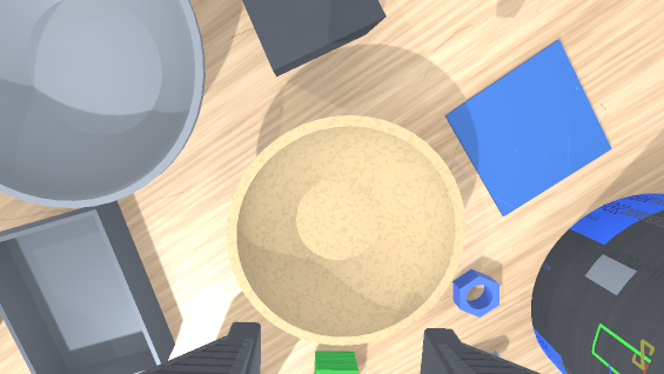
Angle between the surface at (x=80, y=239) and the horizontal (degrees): 0°
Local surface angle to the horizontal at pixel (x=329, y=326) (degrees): 66°
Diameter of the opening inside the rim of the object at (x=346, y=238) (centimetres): 9 cm
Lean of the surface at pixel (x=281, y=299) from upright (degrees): 32°
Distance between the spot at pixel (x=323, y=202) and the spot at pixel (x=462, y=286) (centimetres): 8 cm
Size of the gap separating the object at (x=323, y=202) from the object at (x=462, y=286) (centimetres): 3 cm
